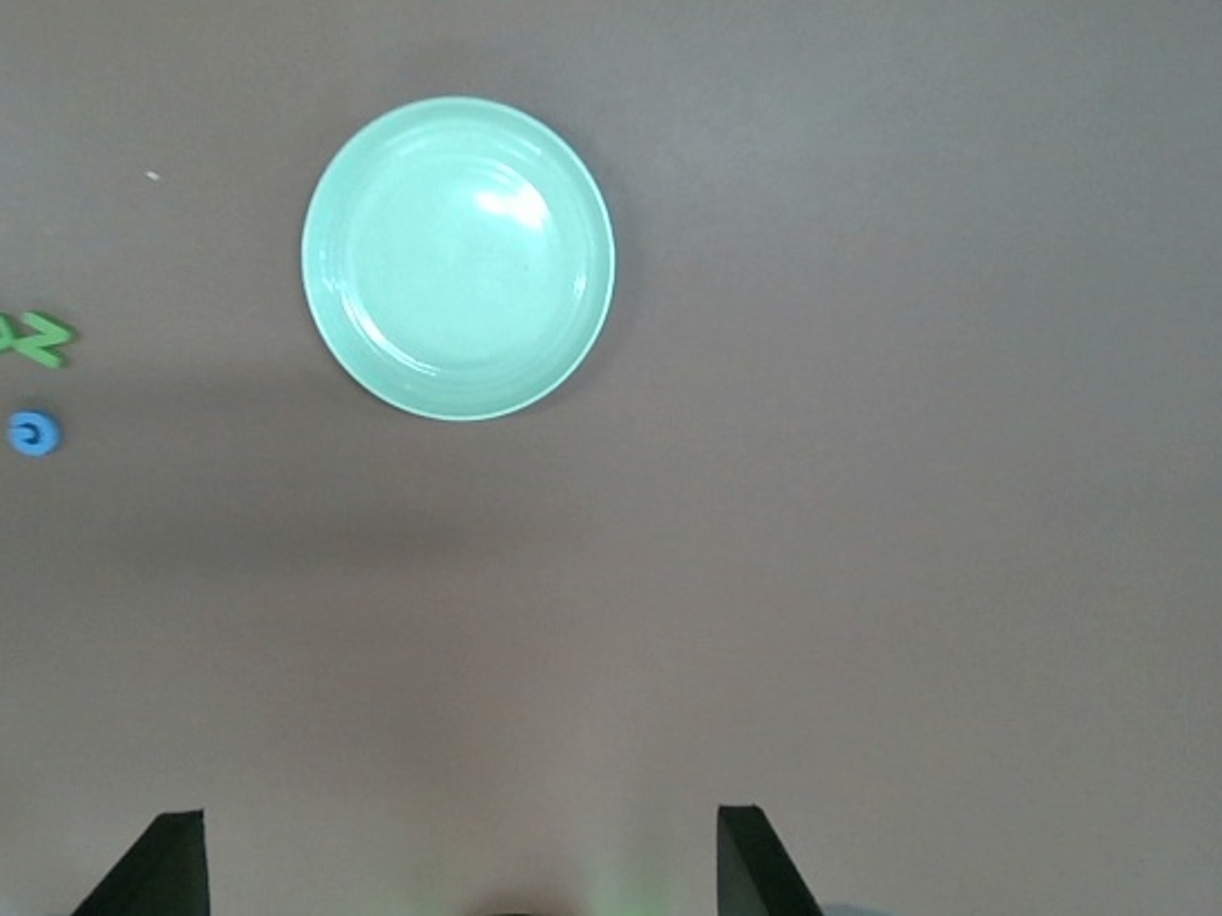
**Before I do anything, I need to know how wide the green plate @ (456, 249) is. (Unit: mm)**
Approx. 198 millimetres.

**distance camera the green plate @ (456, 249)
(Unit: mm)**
Approx. 566 millimetres.

